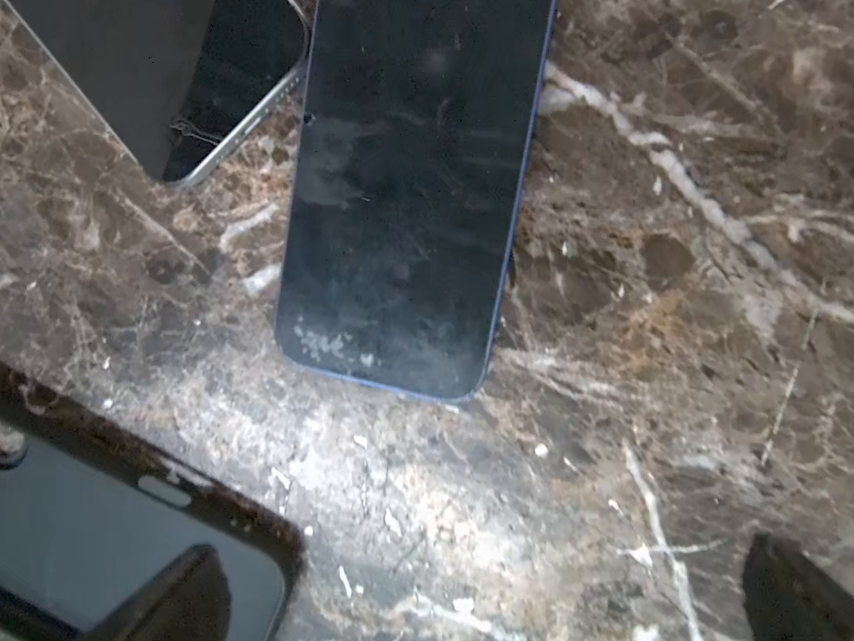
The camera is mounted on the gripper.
If the black phone case near (40, 537) gets towed away from the middle of the image, which side goes first, left or right?
left
Which way should the camera turn, left or right, for the black phone case near (40, 537) to still be visible after whatever is at the centre of the current view has left the frame?
left
